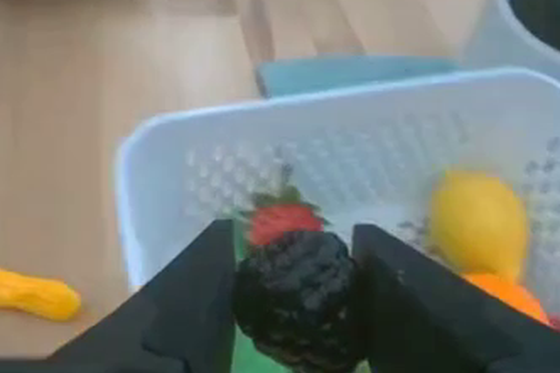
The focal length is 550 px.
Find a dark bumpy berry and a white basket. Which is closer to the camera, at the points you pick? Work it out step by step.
Dark bumpy berry: at (297, 279), depth ≈ 9.2 cm
White basket: at (368, 139), depth ≈ 24.9 cm
Compare the depths: 9.2 < 24.9
Answer: dark bumpy berry
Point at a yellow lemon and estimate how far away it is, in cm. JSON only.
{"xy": [476, 206], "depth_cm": 24.9}
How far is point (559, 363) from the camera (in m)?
0.06
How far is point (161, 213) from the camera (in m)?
0.23
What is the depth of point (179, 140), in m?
0.21
